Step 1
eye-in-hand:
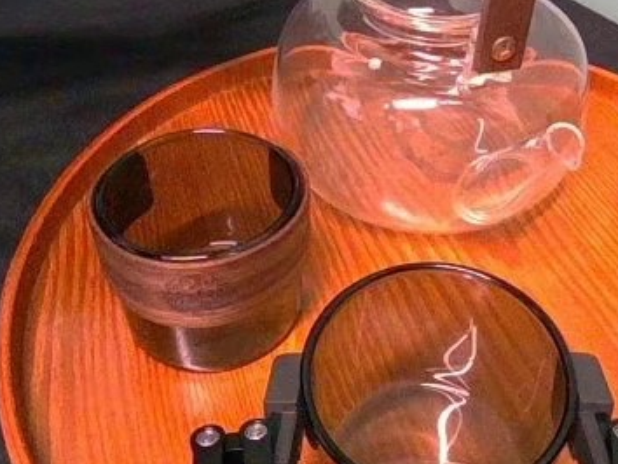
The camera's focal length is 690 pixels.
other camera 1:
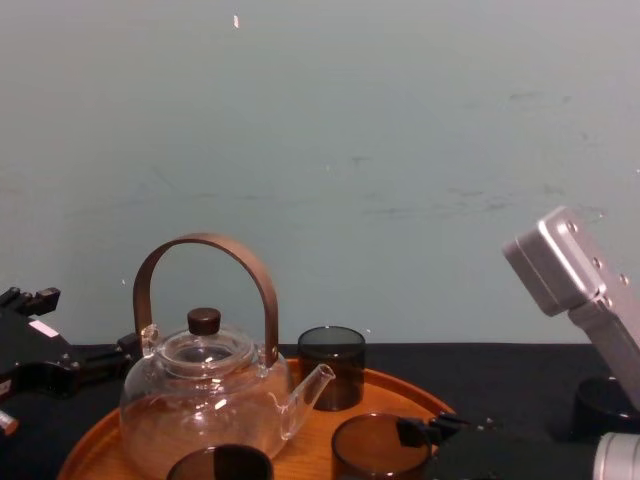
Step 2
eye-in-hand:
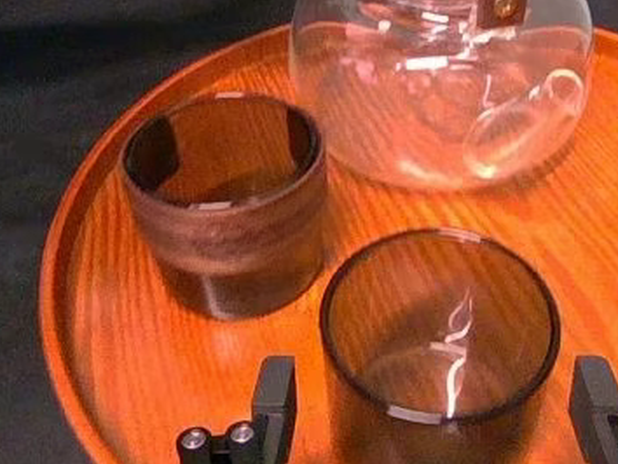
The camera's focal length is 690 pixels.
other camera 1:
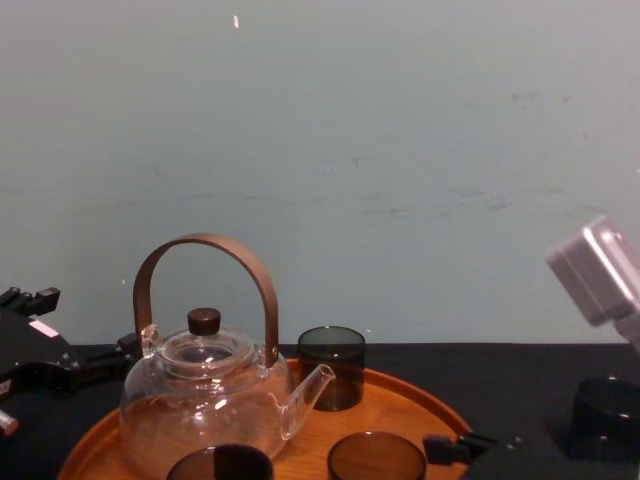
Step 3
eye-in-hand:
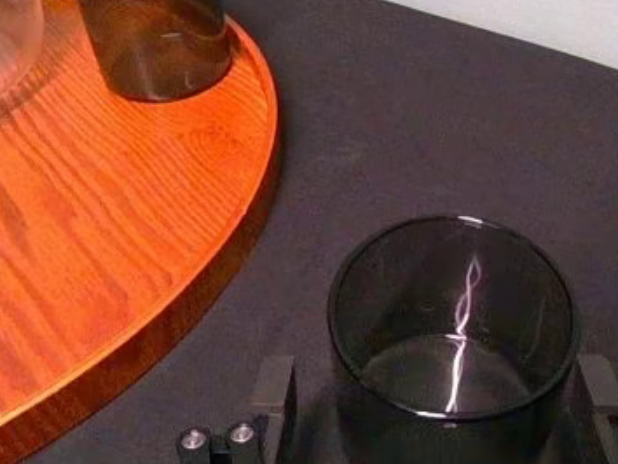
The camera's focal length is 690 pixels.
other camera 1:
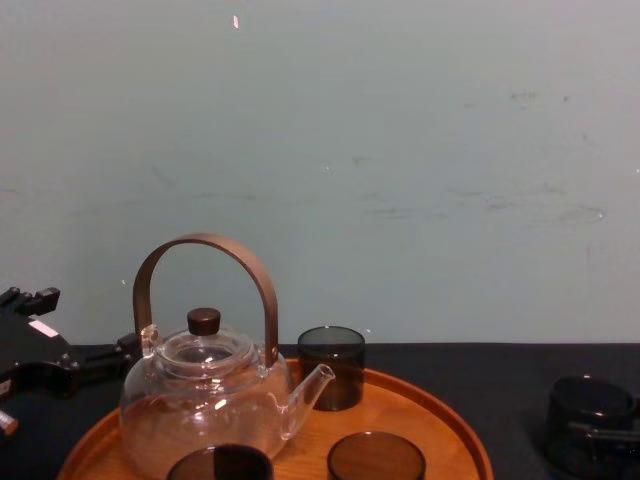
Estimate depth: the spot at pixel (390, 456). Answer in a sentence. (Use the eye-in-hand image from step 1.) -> The spot at pixel (390, 456) has a depth from the camera of 19.2cm.
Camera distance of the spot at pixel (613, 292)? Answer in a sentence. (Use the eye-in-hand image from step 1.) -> Looking through the camera, the spot at pixel (613, 292) is about 26.9cm away.
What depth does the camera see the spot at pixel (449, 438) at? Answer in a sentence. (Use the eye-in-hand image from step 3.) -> The camera's distance to the spot at pixel (449, 438) comes out to 16.4cm.
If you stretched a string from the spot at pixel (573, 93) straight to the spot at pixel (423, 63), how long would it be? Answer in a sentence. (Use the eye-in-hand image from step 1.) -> The direct distance between the spot at pixel (573, 93) and the spot at pixel (423, 63) works out to 7.0cm.
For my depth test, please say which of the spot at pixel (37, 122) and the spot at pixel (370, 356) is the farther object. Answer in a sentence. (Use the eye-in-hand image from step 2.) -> In terms of distance to the camera, between the spot at pixel (37, 122) and the spot at pixel (370, 356) the larger belongs to the spot at pixel (37, 122).
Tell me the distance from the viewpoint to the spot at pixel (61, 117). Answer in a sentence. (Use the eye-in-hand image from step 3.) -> Along the camera's viewing axis, the spot at pixel (61, 117) is 34.3cm out.
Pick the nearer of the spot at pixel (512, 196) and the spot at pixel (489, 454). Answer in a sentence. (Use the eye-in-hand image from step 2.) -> Of the spot at pixel (512, 196) and the spot at pixel (489, 454), nearest the camera position is the spot at pixel (489, 454).
